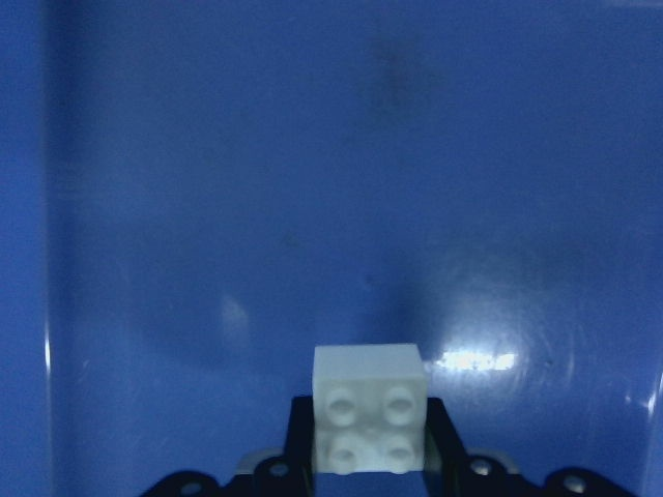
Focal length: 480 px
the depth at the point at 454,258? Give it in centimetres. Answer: about 17.6 cm
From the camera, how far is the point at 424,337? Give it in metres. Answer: about 0.180 m
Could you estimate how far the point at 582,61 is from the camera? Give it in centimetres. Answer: about 16.7 cm
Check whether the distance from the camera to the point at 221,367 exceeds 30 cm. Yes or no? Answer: no
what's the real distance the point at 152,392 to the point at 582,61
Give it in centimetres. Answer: about 19.7 cm
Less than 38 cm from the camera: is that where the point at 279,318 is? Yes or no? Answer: yes
